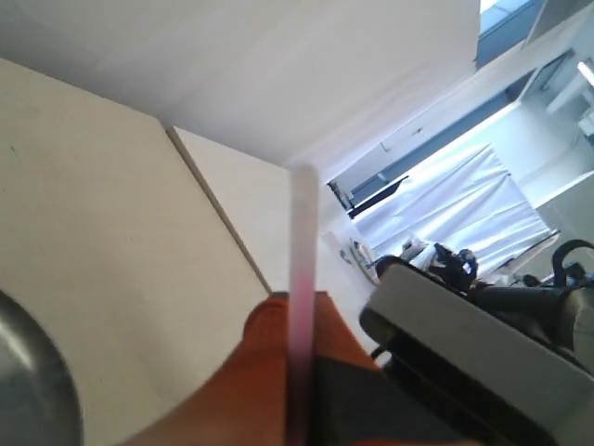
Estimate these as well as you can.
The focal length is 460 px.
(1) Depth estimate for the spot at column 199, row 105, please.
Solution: 101.1 centimetres.
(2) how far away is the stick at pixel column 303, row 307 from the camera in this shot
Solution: It's about 8.8 centimetres away.
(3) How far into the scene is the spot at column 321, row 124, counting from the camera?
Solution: About 140.0 centimetres from the camera.
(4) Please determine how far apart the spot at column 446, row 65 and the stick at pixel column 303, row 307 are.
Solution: The distance is about 157.8 centimetres.
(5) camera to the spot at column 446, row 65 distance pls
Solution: 151.1 centimetres.
